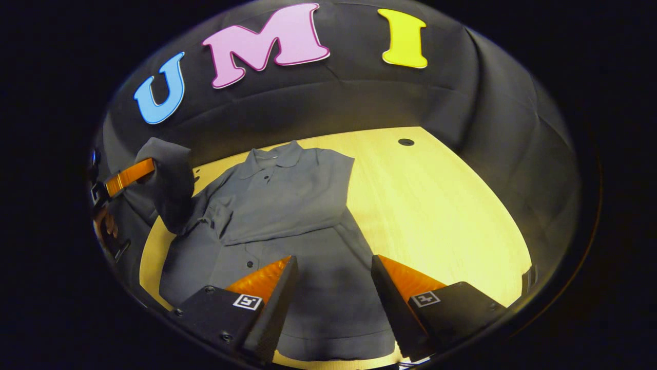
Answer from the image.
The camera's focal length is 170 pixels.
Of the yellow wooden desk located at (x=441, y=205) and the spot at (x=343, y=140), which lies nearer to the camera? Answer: the yellow wooden desk located at (x=441, y=205)
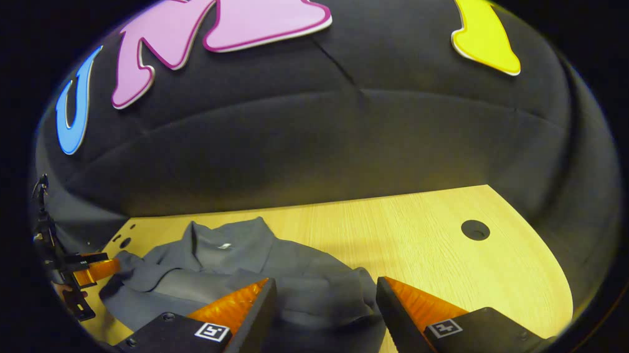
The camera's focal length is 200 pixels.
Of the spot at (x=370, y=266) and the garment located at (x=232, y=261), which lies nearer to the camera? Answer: the spot at (x=370, y=266)
